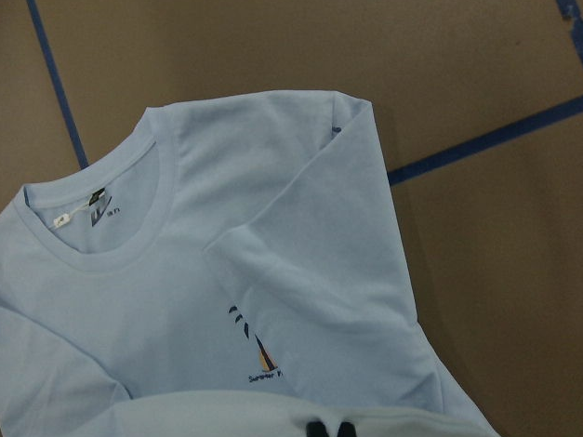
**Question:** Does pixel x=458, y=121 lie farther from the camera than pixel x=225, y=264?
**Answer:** Nope

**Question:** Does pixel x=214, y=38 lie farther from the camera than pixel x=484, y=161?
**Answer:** Yep

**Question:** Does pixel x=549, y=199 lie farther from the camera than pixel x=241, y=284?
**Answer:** Nope

